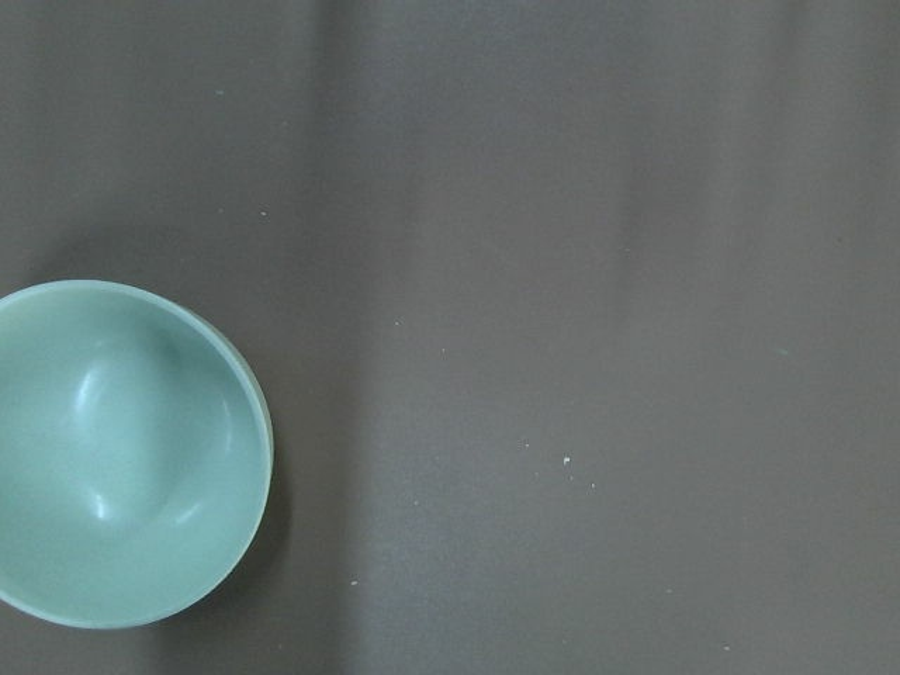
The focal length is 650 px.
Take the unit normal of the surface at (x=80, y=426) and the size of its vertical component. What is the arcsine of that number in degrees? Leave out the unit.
70
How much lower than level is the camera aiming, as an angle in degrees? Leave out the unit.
84
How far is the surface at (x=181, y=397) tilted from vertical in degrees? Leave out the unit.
83
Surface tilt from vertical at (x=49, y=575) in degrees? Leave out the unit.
22
